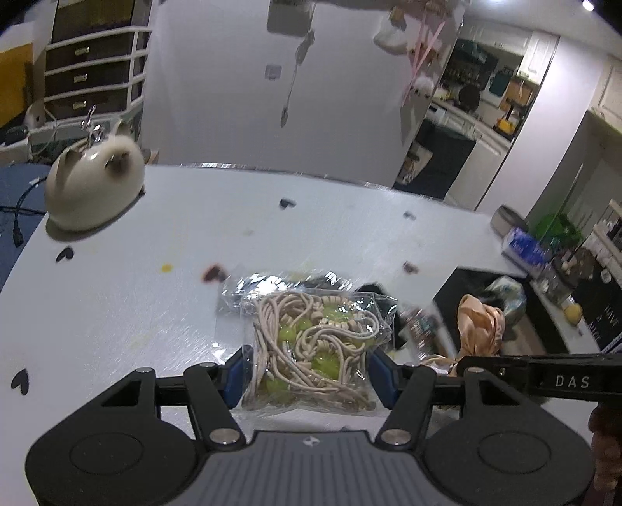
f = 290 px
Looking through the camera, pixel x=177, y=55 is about 69.9 cm away.
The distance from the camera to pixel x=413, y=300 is 39.3 cm.
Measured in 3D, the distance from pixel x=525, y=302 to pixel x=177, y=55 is 120.0 cm.
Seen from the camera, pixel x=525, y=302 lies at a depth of 35.8 cm.
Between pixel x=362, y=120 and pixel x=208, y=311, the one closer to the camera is pixel x=208, y=311.
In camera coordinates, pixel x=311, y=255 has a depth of 40.0 cm.
